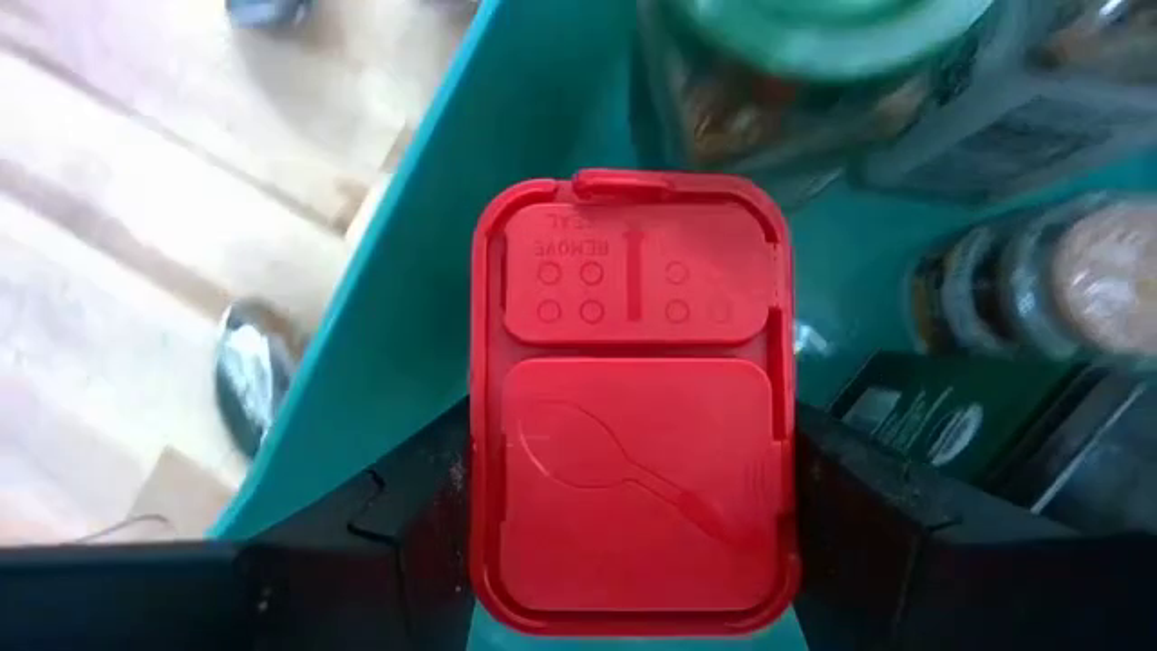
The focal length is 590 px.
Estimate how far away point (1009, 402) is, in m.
0.102
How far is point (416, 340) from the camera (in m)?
0.134
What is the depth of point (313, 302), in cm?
18.8
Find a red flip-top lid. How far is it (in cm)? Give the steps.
Pixel: (633, 373)
Edge pixels: (472, 402), (792, 402)
Apparent span = 792 - 472 = 320 px
Real span ≈ 4.5 cm
Depth = focal length · real span / apparent span = 590 · 4.5 / 320 = 8.3 cm
